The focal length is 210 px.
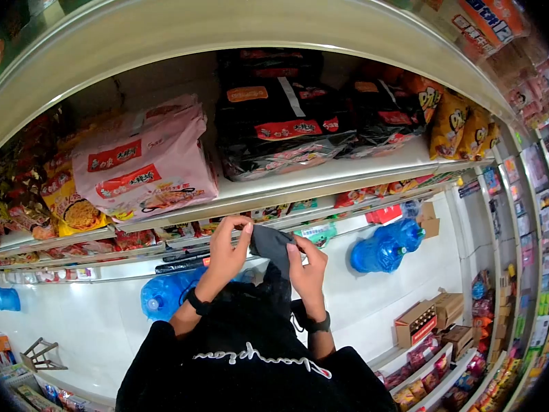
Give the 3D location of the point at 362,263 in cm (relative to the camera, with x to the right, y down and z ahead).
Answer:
(56.6, 36.9, 123.5)

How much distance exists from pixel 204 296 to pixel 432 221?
65.37 inches

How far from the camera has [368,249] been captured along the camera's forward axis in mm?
1202

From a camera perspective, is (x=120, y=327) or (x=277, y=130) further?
(x=120, y=327)

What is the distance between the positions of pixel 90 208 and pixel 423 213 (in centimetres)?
180.6

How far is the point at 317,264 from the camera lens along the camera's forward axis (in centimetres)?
34.7

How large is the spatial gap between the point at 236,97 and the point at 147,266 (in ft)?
3.776

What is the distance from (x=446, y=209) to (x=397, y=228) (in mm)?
788

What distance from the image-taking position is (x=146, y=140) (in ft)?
0.740

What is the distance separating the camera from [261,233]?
1.217 ft

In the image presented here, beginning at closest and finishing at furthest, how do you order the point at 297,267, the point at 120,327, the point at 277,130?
the point at 277,130, the point at 297,267, the point at 120,327

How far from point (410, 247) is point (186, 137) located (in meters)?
1.328

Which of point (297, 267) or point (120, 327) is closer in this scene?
point (297, 267)

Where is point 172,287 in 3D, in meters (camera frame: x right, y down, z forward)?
(-0.483, 0.390, 0.863)

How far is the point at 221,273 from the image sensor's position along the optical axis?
34.9 cm

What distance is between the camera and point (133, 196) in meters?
0.243

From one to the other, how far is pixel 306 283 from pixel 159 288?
83.1cm

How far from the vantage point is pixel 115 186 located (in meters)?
0.202

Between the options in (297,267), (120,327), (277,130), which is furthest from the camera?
(120,327)

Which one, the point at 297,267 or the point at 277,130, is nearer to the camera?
the point at 277,130

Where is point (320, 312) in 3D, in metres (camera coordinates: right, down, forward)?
(0.090, 0.207, 0.366)

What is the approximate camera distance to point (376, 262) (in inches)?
44.66

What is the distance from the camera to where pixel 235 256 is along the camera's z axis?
0.354m
